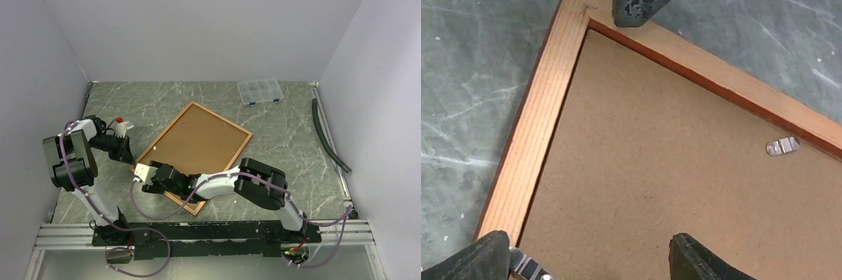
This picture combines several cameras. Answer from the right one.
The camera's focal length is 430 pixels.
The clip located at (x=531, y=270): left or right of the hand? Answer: left
